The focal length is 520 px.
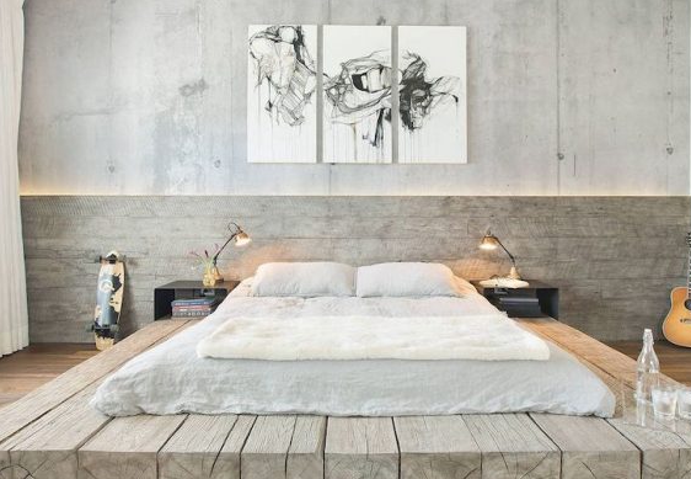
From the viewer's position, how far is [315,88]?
418 cm

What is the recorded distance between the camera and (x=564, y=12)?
163 inches

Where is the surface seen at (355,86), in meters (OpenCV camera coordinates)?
(0.09, -1.23, 4.17)

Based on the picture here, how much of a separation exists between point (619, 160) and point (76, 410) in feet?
13.5

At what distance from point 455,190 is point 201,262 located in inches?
83.5

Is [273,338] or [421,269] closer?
[273,338]

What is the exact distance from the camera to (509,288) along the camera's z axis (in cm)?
379

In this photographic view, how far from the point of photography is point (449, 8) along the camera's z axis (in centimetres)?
416

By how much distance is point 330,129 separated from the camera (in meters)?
4.19

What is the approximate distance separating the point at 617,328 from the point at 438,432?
300 centimetres

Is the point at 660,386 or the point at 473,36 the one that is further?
the point at 473,36

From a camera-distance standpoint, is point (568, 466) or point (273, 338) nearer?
point (568, 466)

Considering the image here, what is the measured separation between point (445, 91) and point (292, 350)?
286 cm

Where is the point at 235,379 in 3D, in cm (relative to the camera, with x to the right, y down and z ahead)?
(-41, 52, 198)

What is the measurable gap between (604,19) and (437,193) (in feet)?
6.37

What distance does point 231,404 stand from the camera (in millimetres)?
1961

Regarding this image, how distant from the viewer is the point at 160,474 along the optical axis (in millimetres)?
1657

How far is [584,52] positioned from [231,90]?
2871 millimetres

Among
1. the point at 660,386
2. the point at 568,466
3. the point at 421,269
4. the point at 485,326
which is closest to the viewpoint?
the point at 568,466

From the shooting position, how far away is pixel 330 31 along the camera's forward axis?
13.6ft

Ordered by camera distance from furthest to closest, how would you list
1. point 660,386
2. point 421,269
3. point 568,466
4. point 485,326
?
point 421,269 > point 485,326 > point 660,386 > point 568,466

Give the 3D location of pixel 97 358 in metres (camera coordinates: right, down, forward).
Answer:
(-1.32, 0.64, 2.83)

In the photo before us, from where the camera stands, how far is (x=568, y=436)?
5.73 feet
